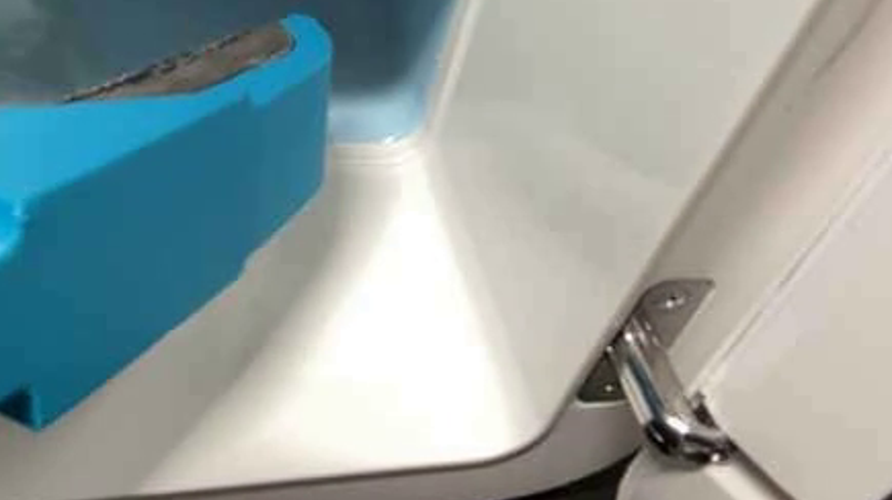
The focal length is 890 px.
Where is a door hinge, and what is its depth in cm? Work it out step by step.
Position in the image: (636, 373)
Edges: (640, 297), (661, 451)
Apparent size = √((661 − 640)² + (451 − 297)²) = 155 px
Physical size ≈ 2.5 cm
Depth = focal length × physical size ÷ apparent size = 890 × 2.5 ÷ 155 = 14.4 cm
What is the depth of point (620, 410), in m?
0.161
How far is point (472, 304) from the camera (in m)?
0.183
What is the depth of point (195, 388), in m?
0.163
